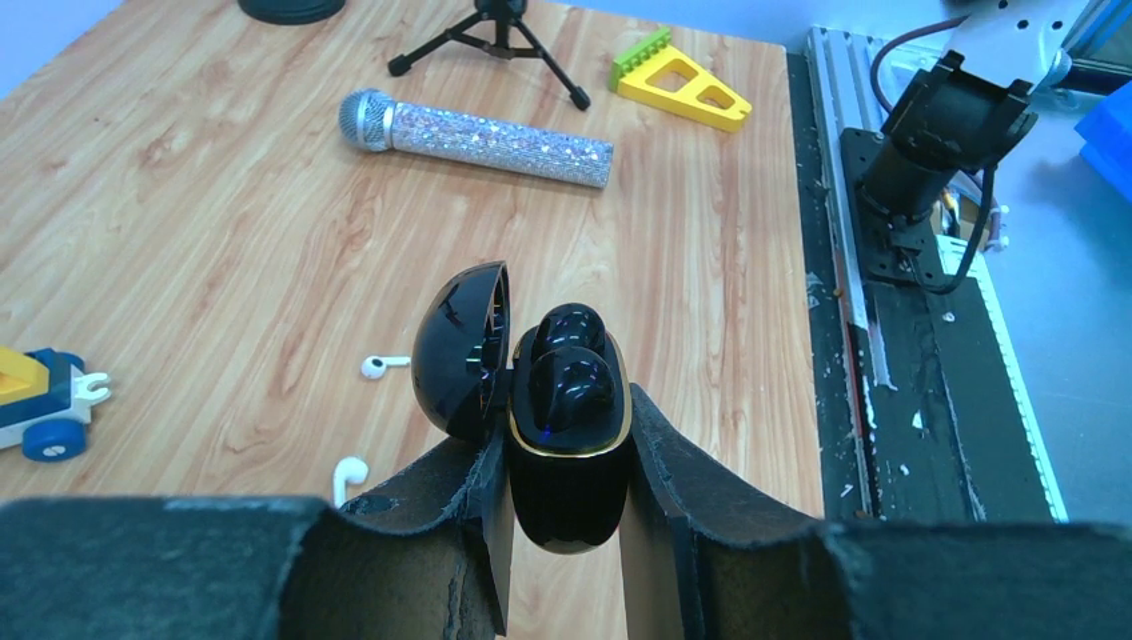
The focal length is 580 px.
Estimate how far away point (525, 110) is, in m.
0.562
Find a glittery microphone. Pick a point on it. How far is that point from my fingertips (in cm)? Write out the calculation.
Where the fingertips would meet: pixel (570, 393), depth ≈ 14.9 cm
Glittery microphone: pixel (383, 126), depth ≈ 47.5 cm
Forward = object depth - fingertip depth = 47.5 - 14.9 = 32.6 cm
Right of the fingertips ≈ -15.8 cm
Down from the fingertips ≈ -18.2 cm
Total distance = √(forward² + right² + down²) = √(32.6² + (-15.8)² + (-18.2)²) = 40.5 cm
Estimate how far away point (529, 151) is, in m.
0.484
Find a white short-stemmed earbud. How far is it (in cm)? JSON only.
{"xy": [351, 470], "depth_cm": 33.8}
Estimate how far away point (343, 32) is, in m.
0.603
